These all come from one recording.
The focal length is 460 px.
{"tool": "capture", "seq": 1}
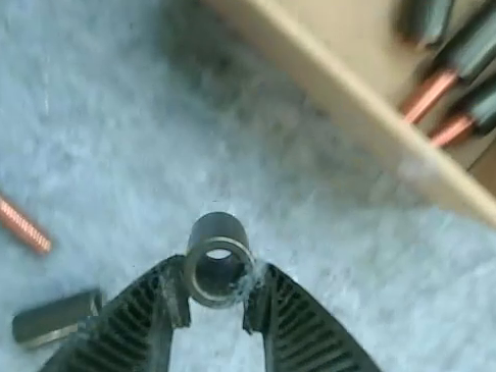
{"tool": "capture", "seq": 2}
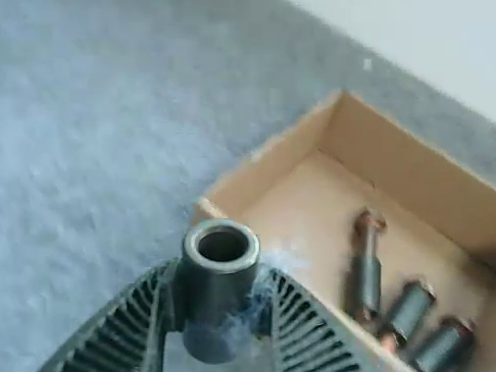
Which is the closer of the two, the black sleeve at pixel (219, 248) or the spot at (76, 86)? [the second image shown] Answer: The black sleeve at pixel (219, 248) is the nearer one.
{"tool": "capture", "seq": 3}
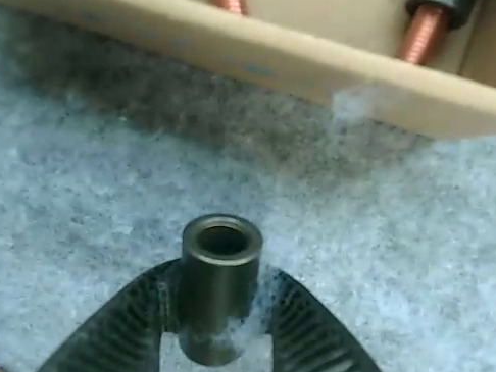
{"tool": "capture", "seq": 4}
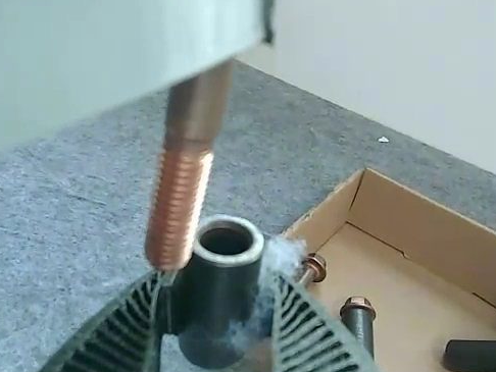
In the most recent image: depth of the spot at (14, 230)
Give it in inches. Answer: It's 11.9 inches away.
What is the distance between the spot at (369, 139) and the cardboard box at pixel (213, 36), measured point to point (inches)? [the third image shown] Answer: 2.5 inches
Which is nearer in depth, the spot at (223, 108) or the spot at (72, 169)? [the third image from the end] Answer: The spot at (72, 169) is closest.
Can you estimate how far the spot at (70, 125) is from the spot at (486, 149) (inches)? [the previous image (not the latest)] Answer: Roughly 5.1 inches.
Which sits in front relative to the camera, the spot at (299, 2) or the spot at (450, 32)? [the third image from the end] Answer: The spot at (450, 32) sits closer.
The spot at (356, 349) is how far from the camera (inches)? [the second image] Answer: Roughly 3.6 inches from the viewpoint.
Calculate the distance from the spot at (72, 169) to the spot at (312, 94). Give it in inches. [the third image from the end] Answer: 8.2 inches
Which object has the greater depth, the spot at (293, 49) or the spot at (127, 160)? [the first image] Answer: The spot at (127, 160) is further away.
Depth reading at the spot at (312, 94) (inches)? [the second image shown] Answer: The spot at (312, 94) sits about 15.4 inches away.
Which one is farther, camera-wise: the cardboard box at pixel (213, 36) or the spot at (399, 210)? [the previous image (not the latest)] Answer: Probably the spot at (399, 210).
